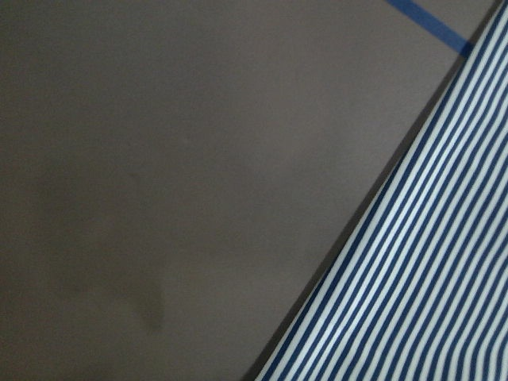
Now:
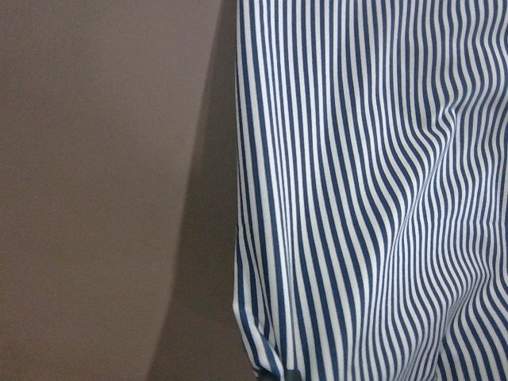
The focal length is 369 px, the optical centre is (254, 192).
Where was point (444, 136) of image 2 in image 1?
out of view
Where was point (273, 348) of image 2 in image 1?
out of view
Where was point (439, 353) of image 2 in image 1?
out of view
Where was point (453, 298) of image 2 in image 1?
out of view
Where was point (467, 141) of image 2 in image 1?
out of view
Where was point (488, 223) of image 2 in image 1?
out of view
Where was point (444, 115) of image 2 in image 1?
out of view
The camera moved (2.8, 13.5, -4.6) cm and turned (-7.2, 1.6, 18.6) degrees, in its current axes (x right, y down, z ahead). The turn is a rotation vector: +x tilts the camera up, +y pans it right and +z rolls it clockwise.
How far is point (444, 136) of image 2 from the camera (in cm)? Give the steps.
Same point in image 1: out of view, so can't triangulate
Depth by eye ≈ 25.4 cm
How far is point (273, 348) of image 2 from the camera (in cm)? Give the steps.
Same point in image 1: out of view, so can't triangulate
Depth by eye ≈ 17.0 cm
